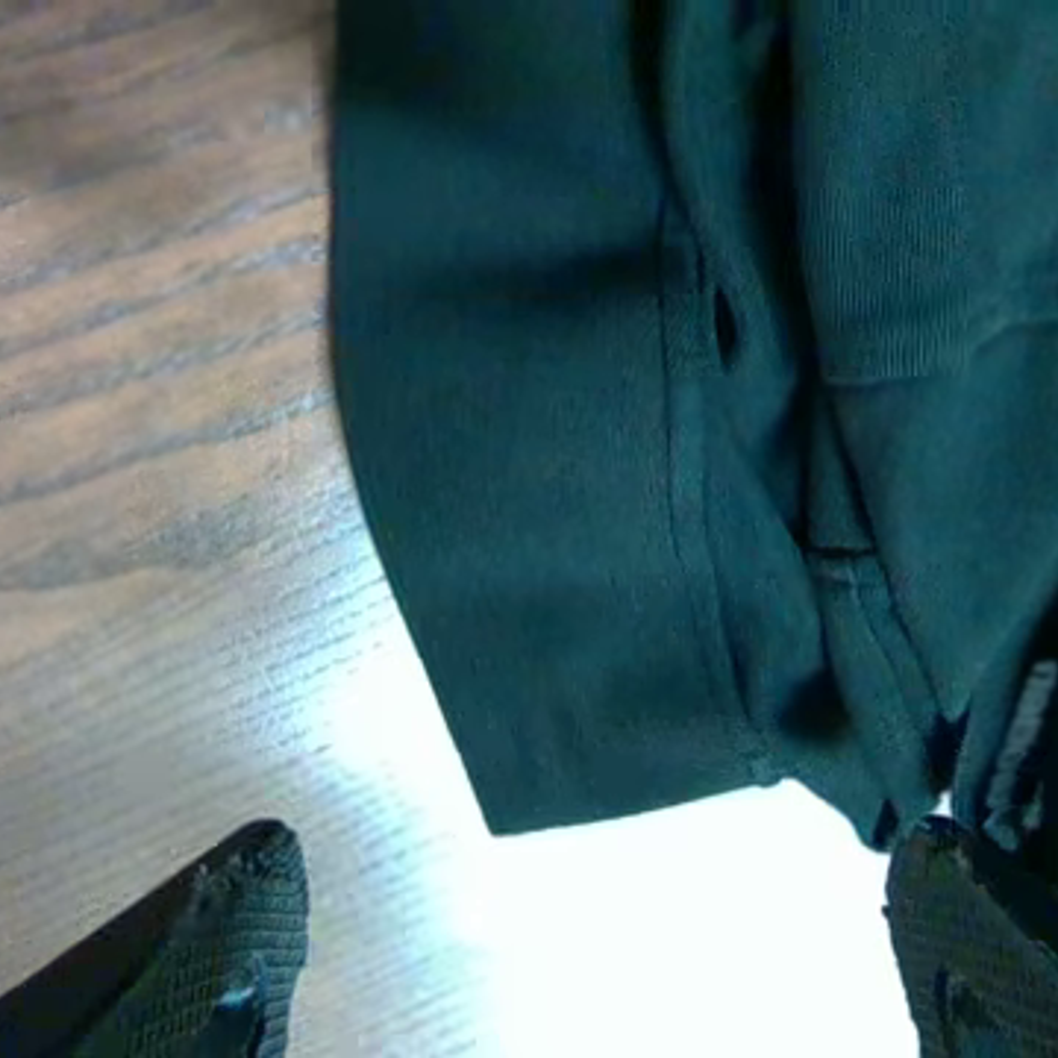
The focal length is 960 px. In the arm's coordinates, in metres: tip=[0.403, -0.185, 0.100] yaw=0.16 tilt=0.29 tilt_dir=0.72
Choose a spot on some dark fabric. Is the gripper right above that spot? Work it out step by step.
Dark fabric: pixel (903, 324)
Spot straight below the gripper: (472, 547)
Error right in the picture: about 0.068 m
Error up in the picture: about 0.046 m
Picture right, in the arm's axes = (cos(yaw), sin(yaw)) = (cos(0.16), sin(0.16)) = (0.987, 0.159)
Picture up, in the arm's axes = (-sin(yaw), cos(yaw)) = (-0.159, 0.987)
Move = error right * picture right + error up * picture up = 0.068 * (0.987, 0.159) + 0.046 * (-0.159, 0.987) = (0.060, 0.056) m
Goal = tip + move = (0.403, -0.185) + (0.060, 0.056) = (0.463, -0.129) m
Length of the move = sqrt(0.060^2 + 0.056^2) = 0.082 m
Lined up (within 0.02 m)? 0.082 >= 0.02, so no
